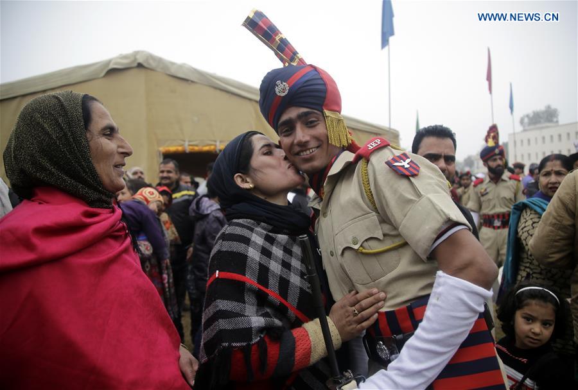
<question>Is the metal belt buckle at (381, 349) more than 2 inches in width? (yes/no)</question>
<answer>yes</answer>
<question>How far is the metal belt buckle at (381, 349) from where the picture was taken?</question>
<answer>The metal belt buckle at (381, 349) is at a depth of 39.9 inches.</answer>
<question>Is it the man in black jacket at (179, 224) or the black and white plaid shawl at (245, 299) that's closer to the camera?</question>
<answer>In this photo, of the man in black jacket at (179, 224) and the black and white plaid shawl at (245, 299), the one closer to the camera is the black and white plaid shawl.</answer>
